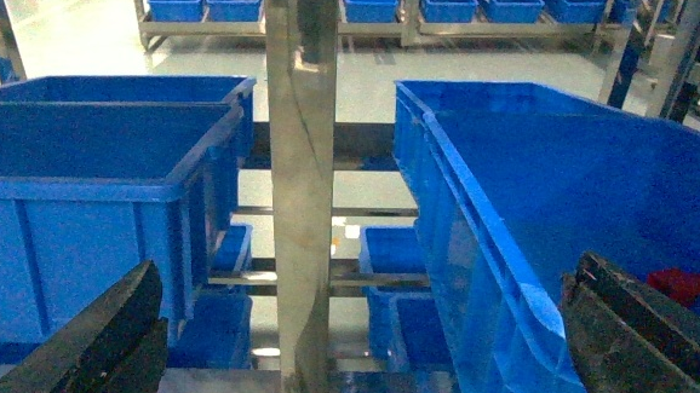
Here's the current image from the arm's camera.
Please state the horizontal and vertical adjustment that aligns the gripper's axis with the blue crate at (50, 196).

232 millimeters left, 156 millimeters down

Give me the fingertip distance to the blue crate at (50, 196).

383 millimeters

